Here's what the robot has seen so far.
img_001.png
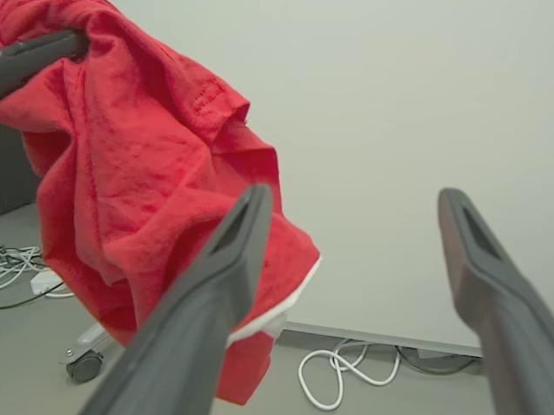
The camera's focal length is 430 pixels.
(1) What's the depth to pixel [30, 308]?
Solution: around 126.0 cm
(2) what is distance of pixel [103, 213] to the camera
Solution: around 15.6 cm
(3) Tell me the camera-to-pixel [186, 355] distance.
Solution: around 7.3 cm
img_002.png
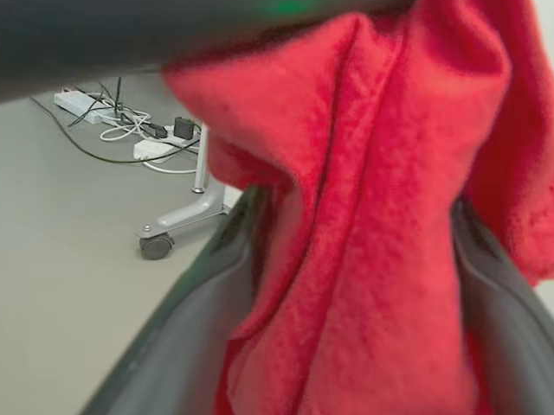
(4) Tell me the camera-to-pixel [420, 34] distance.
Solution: around 7.8 cm
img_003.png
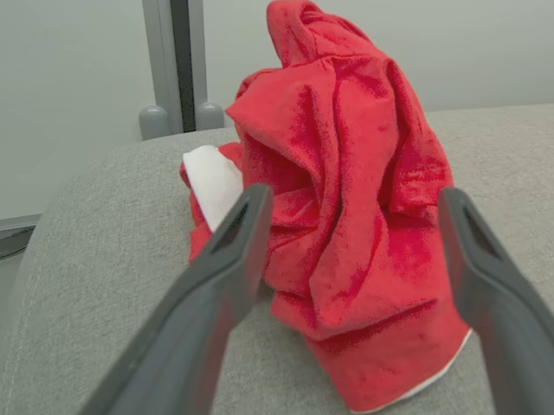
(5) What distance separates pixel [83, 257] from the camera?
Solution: around 26.4 cm
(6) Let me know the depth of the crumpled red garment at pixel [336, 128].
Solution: around 15.9 cm
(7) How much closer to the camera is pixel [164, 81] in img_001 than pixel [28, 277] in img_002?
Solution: 68.9 cm
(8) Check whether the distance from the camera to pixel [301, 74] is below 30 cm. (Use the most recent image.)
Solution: yes
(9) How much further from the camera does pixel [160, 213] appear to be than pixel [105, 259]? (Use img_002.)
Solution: around 17.0 cm
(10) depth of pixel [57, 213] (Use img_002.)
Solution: around 104.8 cm
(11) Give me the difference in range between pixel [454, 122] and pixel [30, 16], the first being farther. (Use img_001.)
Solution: around 45.5 cm
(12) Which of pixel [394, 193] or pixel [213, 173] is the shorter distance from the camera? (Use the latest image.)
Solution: pixel [394, 193]
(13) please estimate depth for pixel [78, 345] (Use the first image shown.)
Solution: around 96.2 cm
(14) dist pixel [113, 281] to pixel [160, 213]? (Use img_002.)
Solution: around 25.6 cm
